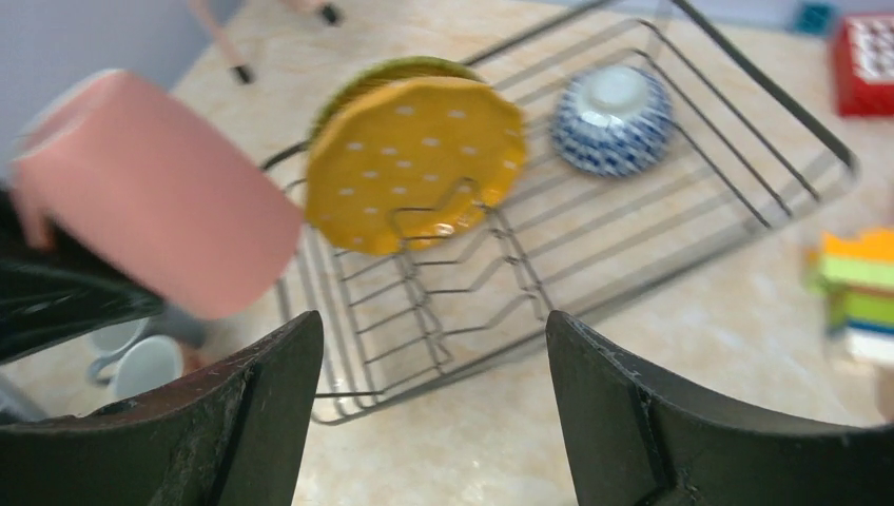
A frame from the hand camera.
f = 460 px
What's the approach distance from the fingertips to the dish rack @ (435, 311)?
Estimated 0.163 m.
How much reach is still needed along the approach axis to get level with the yellow ribbed plate @ (426, 134)?
0.220 m from the fingertips.
need to line the fingers up with the pink mug @ (132, 173), which way, left or right?
I'd say left.
What's the z-distance of the pink mug @ (132, 173) from the camera?
Estimated at 0.178 m.
Measure the gap from the fingertips to the patterned bowl @ (613, 120).
I'd put it at 0.325 m.
On which side, left or right, of the fingers is the yellow ribbed plate @ (426, 134)?
Left, as far as I can tell.
